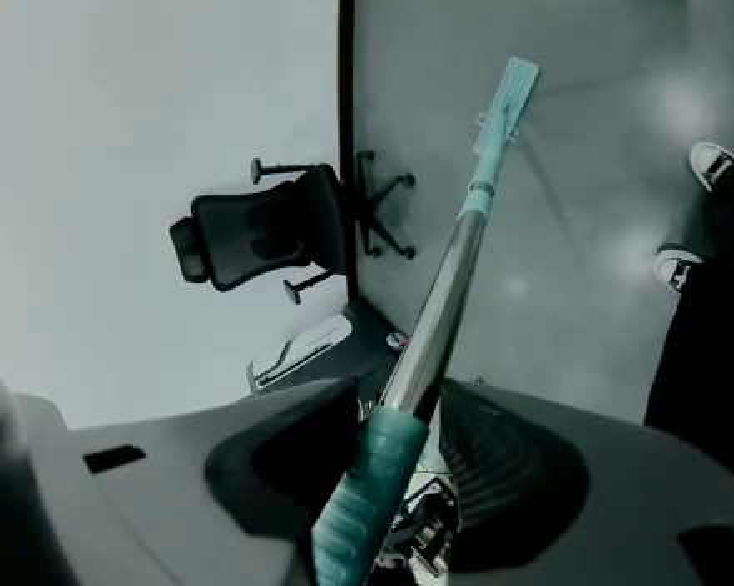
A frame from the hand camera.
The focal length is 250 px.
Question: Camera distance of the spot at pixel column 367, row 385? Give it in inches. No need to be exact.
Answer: roughly 65 inches

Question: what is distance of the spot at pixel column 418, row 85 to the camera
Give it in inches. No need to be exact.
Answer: roughly 34 inches

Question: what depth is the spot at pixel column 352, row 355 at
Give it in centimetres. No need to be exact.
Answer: roughly 172 centimetres

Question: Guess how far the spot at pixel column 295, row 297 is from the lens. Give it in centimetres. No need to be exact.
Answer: roughly 114 centimetres

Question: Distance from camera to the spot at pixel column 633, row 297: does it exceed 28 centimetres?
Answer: yes

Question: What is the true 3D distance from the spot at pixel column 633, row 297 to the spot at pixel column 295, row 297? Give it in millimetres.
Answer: roughly 1262 millimetres

